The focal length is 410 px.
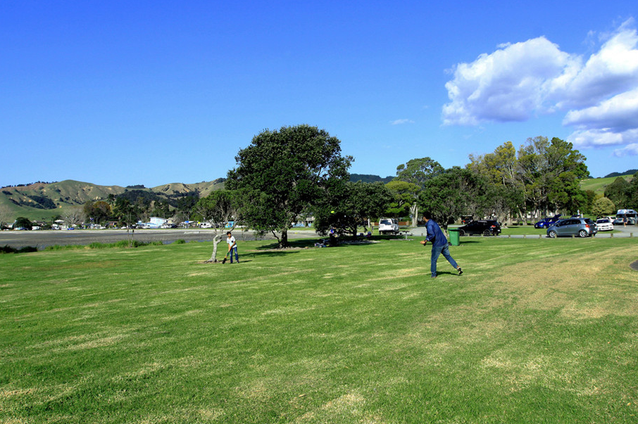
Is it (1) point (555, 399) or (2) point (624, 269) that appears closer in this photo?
(1) point (555, 399)

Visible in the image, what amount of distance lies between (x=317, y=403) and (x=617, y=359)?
13.5ft

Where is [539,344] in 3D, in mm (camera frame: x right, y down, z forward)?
(3374, 2024, 6225)

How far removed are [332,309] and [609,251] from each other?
18.9 meters

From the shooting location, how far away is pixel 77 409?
15.4ft

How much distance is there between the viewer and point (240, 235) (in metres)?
64.5

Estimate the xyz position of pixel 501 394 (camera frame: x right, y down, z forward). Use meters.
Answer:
(2.06, 2.05, 4.60)

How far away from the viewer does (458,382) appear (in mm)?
4947

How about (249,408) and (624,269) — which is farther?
(624,269)

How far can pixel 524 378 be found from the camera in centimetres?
499

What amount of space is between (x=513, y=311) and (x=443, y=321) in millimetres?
1728

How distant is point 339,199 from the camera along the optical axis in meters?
33.1

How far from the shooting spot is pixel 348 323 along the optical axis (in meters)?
8.04

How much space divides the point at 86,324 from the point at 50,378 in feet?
11.7

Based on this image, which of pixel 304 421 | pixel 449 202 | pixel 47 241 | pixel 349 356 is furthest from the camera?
pixel 47 241

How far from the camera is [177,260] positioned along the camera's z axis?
26.1 metres

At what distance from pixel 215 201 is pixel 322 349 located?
84.2 feet

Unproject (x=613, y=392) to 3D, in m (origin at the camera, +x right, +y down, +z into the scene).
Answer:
(3.28, 2.01, 4.53)

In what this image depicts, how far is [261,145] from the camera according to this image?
1562 inches

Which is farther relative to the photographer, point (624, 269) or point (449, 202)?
point (449, 202)

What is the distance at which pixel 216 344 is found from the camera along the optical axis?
6.99 meters

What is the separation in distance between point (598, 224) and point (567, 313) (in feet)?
157

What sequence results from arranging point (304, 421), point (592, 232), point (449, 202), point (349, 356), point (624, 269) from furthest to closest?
point (592, 232) → point (449, 202) → point (624, 269) → point (349, 356) → point (304, 421)
